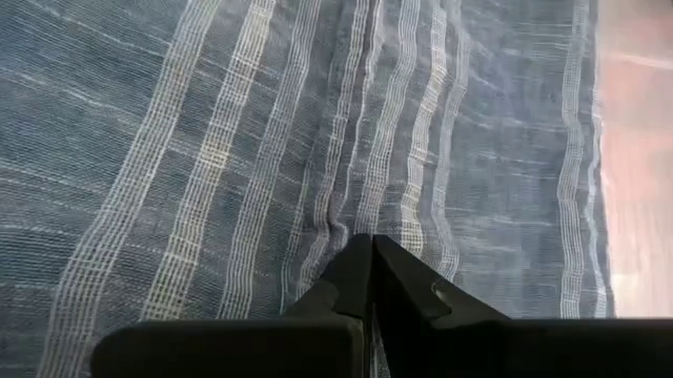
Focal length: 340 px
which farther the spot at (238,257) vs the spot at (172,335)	the spot at (238,257)
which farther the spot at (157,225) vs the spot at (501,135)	the spot at (501,135)
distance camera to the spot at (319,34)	0.127 meters
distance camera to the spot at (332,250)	0.111 meters
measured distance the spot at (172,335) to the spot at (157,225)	0.064 meters
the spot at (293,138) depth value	0.116 meters
